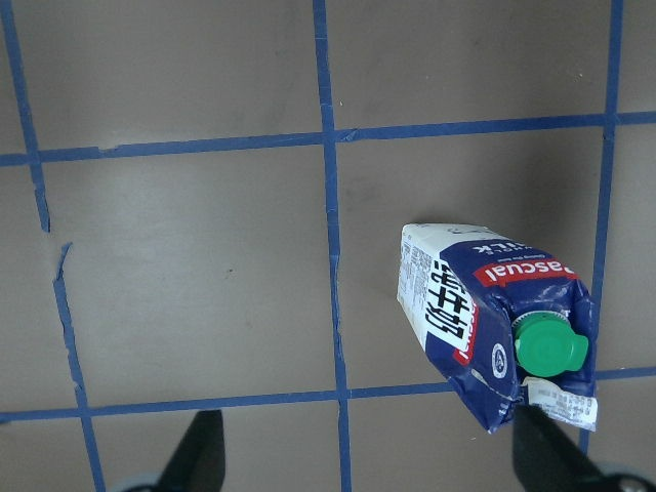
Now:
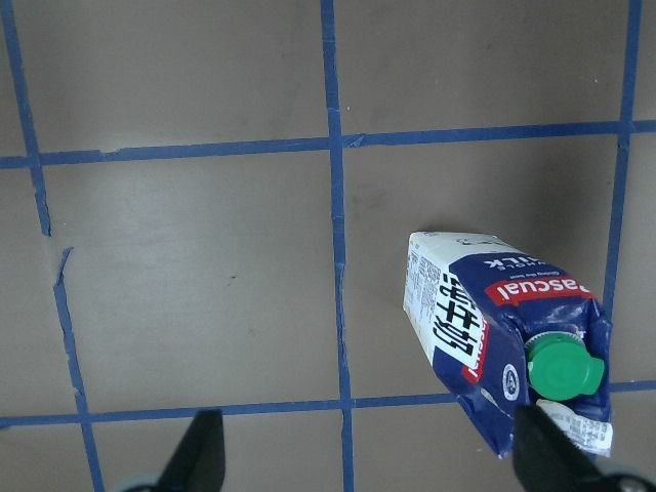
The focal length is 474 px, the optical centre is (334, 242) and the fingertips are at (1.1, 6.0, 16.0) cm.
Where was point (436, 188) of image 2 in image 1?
[427, 180]
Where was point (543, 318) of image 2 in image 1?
[529, 298]
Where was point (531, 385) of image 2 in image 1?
[518, 363]
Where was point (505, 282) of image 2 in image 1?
[493, 265]
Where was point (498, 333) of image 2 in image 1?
[487, 314]
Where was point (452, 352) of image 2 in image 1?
[444, 336]
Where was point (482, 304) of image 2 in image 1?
[471, 288]
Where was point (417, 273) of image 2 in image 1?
[410, 263]
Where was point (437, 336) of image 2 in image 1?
[429, 322]
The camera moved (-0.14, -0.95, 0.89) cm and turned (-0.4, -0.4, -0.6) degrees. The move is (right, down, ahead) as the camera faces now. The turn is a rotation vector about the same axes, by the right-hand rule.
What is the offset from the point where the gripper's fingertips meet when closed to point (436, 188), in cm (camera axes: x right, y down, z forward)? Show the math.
In image 1: (427, 180)
Lens distortion: small
Corrected for the turn = (427, 180) rotated by (0.4, 0.4, 0.6) degrees = (431, 178)
Disparity in y = 178 - 188 = -10 px
Pixels from centre = 178 - 242 = -64 px
Depth = (focal length * move down - pixels from centre * move ahead) / disparity = (474 * (-0.95) - (-64) * 0.89) / (-10) = (-450.3 - (-56.96)) / (-10) = -393.34 / (-10) = 39.3 cm
Right of the camera = (x - centre x) * depth / focal length = (436 - 334) * 39.3 / 474 = 8.5 cm
Down from the camera = (y - centre y) * depth / focal length = (188 - 242) * 39.3 / 474 = -4.5 cm
From the fingertips = (right, down, depth) - fingertips = (8.5, -4.5, 39.3) - (1.1, 6.0, 16.0) = (7.4, -10.5, 23.3) cm
Between the fingers? no
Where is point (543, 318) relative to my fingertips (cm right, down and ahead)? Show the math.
In image 1: (529, 298)
Lens distortion: small
Corrected for the turn = (529, 298) rotated by (0.4, 0.4, 0.6) degrees = (532, 297)
Disparity in y = 297 - 318 = -21 px
Pixels from centre = 297 - 242 = 55 px
Depth = (focal length * move down - pixels from centre * move ahead) / disparity = (474 * (-0.95) - 55 * 0.89) / (-21) = (-450.3 - 48.95) / (-21) = -499.25 / (-21) = 23.8 cm
Right of the camera = (x - centre x) * depth / focal length = (543 - 334) * 23.8 / 474 = 10.5 cm
Down from the camera = (y - centre y) * depth / focal length = (318 - 242) * 23.8 / 474 = 3.8 cm
From the fingertips = (right, down, depth) - fingertips = (10.5, 3.8, 23.8) - (1.1, 6.0, 16.0) = (9.4, -2.2, 7.8) cm
Between the fingers? no
